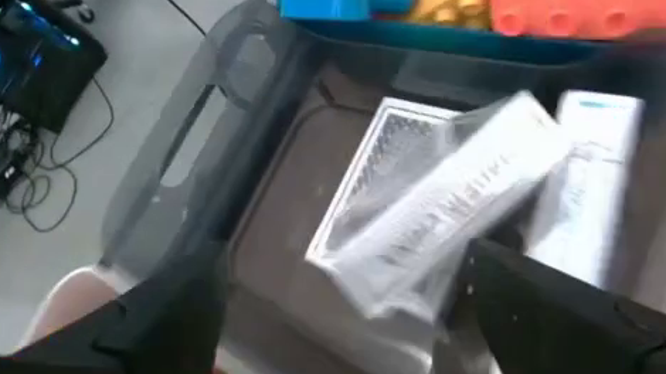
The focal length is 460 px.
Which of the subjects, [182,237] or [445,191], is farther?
[182,237]

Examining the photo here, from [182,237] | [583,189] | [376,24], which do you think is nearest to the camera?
[583,189]

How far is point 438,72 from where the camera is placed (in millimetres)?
207

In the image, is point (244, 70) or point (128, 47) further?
point (128, 47)

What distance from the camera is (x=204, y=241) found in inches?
9.62

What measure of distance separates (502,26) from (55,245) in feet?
6.126

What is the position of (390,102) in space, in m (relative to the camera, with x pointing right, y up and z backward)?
(0.024, 0.036, -0.197)

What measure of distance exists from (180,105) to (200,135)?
0.061 feet

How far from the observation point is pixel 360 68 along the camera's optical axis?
9.50 inches

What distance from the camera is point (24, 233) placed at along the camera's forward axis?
1.763 metres

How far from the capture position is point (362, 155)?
7.61 inches

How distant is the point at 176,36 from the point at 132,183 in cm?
183.6

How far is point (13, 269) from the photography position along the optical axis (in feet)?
5.583

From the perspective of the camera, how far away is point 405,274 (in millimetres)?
164

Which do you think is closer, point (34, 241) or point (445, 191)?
point (445, 191)

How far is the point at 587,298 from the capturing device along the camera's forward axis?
77 mm

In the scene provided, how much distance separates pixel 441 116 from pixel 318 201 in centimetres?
8.7

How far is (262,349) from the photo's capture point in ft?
0.684

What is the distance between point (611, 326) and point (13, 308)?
202.1 cm

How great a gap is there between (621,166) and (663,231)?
0.257 feet

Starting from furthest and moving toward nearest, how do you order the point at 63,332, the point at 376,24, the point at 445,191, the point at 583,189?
1. the point at 376,24
2. the point at 445,191
3. the point at 583,189
4. the point at 63,332

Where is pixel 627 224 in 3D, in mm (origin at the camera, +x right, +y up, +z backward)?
(112, -14, -183)

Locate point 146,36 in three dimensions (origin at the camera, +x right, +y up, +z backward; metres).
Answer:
(-0.820, 0.663, -1.936)
